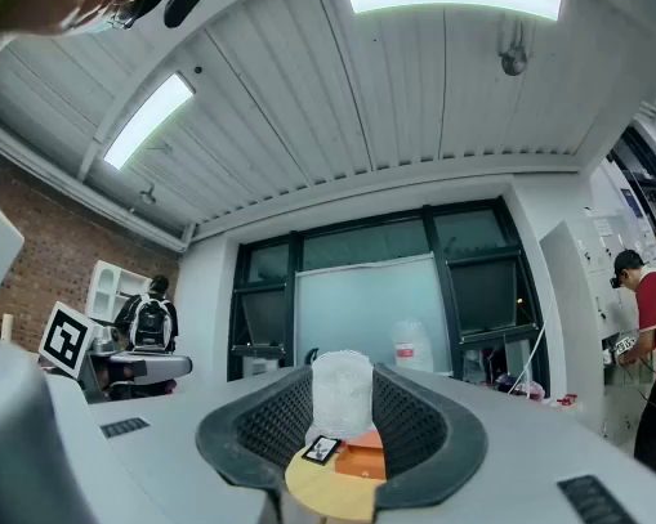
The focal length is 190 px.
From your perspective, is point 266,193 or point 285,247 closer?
point 266,193

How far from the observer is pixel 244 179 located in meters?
2.062

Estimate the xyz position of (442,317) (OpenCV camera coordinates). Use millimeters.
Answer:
(1118, 543, 1667)

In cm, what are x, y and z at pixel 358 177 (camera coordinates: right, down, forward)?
(32.9, -94.2, 203.4)

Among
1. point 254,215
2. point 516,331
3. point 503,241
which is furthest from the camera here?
point 254,215

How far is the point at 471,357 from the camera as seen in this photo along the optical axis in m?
1.682

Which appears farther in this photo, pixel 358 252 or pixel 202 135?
pixel 358 252

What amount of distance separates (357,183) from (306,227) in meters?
0.852

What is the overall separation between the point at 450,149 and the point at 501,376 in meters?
2.460

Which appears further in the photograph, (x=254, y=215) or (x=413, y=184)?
(x=254, y=215)

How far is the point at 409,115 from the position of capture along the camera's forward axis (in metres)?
1.353

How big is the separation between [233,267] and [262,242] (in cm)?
53.2

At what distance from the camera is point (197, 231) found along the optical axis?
279.3 cm

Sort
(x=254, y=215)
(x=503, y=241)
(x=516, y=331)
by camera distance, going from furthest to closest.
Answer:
(x=254, y=215)
(x=503, y=241)
(x=516, y=331)

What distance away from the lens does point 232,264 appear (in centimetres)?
263.8

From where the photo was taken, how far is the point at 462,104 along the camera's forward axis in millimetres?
1166

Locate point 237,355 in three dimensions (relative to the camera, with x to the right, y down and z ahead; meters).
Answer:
(-1.173, 1.189, 2.248)

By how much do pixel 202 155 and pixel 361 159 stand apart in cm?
161.8

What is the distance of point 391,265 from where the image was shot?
2034mm

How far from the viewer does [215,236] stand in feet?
8.941

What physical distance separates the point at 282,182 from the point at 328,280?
1.242m

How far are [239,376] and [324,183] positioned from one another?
267.0 centimetres

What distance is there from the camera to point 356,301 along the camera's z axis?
2.028 metres
